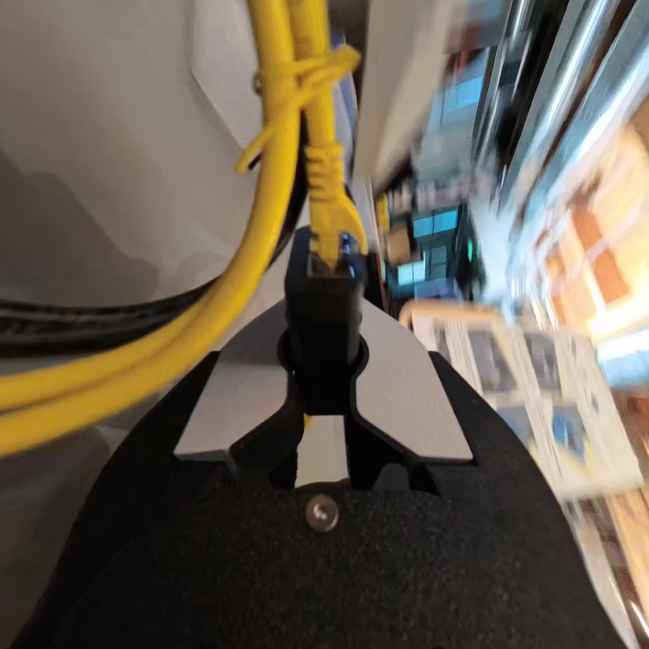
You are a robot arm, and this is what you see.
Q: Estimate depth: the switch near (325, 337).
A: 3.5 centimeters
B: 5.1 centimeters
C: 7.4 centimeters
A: C
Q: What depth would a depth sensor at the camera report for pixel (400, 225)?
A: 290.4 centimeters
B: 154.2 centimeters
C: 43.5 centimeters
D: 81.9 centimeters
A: A
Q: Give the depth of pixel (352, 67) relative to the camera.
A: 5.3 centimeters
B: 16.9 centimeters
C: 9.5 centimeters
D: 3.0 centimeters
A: A
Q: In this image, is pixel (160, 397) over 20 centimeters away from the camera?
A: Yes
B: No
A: B
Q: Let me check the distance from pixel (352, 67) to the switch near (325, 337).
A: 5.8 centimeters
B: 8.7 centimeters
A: A
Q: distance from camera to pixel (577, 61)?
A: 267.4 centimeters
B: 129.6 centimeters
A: A
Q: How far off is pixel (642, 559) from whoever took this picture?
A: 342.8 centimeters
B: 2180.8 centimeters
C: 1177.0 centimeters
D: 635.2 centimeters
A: A
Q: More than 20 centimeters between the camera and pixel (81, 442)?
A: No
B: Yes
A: A
